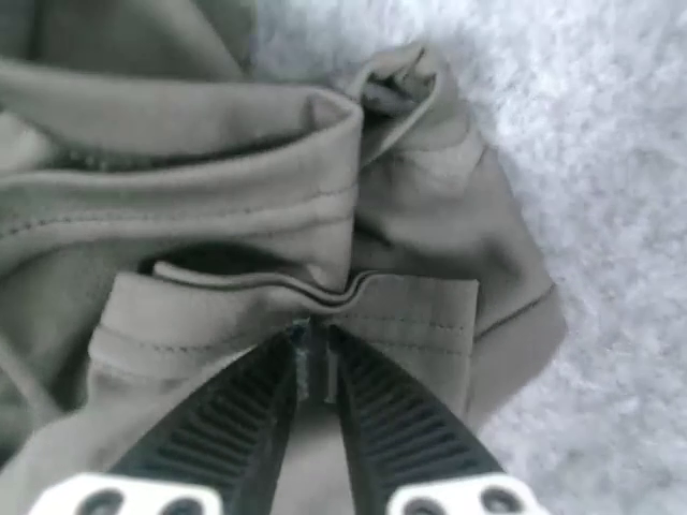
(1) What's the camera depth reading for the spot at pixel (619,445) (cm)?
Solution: About 17 centimeters
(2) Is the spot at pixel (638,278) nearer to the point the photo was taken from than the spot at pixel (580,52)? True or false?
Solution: False
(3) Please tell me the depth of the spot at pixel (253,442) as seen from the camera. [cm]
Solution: About 9 centimeters
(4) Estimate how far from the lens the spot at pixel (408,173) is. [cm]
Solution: About 12 centimeters
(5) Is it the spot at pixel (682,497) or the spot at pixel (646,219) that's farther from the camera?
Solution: The spot at pixel (682,497)
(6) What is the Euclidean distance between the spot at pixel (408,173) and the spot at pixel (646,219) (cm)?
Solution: About 7 centimeters
